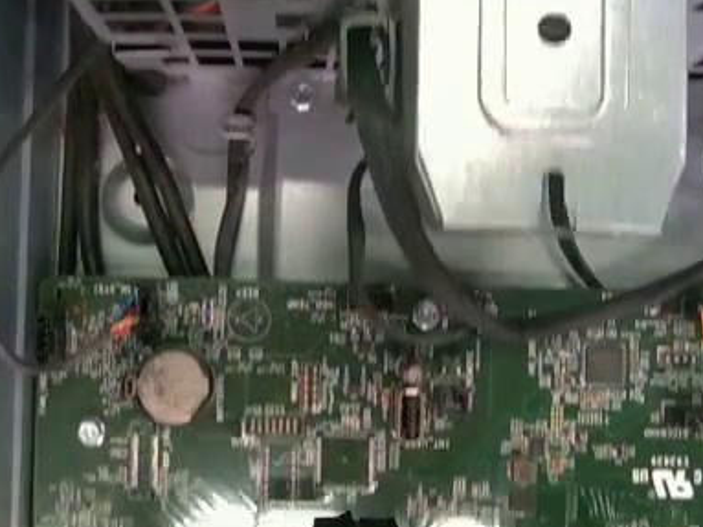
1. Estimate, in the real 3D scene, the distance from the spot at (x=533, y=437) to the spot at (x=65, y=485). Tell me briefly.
Close to 13.5 cm.
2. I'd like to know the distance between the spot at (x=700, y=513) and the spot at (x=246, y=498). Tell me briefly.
Best guess: 13.2 cm.
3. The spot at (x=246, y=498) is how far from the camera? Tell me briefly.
Close to 20.6 cm.
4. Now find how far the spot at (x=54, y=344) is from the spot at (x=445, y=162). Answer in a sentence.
It's about 12.7 cm.
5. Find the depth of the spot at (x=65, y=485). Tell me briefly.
Looks like 20.3 cm.
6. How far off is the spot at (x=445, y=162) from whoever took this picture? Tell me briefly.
About 12.9 cm from the camera.
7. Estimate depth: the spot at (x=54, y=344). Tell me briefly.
Depth: 19.7 cm.
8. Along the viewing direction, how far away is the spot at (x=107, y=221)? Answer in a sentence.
I'd say 22.1 cm.
